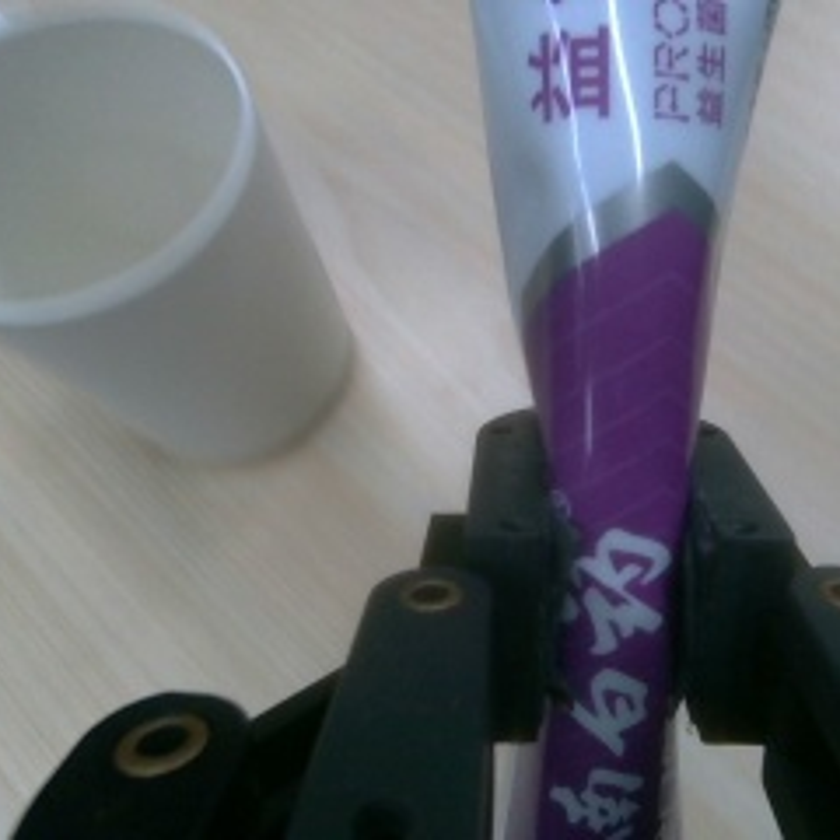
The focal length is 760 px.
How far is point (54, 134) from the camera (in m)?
0.177
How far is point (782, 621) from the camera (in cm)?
7.3
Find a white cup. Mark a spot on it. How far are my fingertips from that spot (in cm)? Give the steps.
Where the fingertips would meet: at (583, 464), depth ~ 11.2 cm
White cup: at (85, 229), depth ~ 19.4 cm
Ahead = object depth - fingertip depth = 19.4 - 11.2 = 8.2 cm
Right of the fingertips ~ -12.1 cm
Down from the fingertips ~ -5.5 cm
Straight-line distance = sqrt(ahead**2 + right**2 + down**2) = sqrt(8.2**2 + (-12.1)**2 + (-5.5)**2) = 15.6 cm
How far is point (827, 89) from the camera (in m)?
0.273
